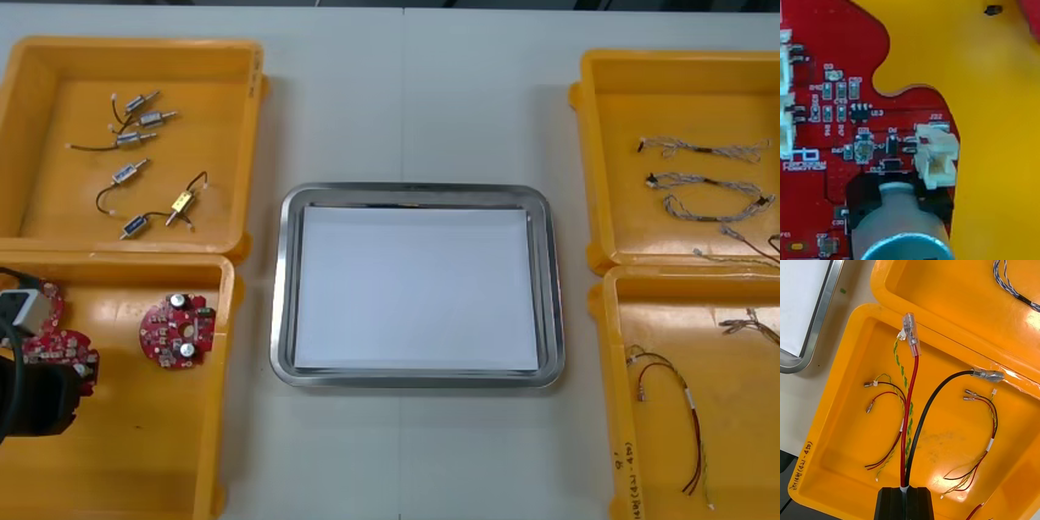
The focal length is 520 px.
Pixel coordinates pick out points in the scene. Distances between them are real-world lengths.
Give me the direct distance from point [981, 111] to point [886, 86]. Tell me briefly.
Somewhere around 29 millimetres.

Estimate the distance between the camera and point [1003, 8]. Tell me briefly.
About 144 millimetres from the camera.

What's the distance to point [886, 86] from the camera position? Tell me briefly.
It's 144 millimetres away.

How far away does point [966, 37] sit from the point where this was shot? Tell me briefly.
Close to 145 millimetres.

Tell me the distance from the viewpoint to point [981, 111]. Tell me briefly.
Close to 156 millimetres.

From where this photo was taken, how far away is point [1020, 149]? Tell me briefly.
It's 164 millimetres away.

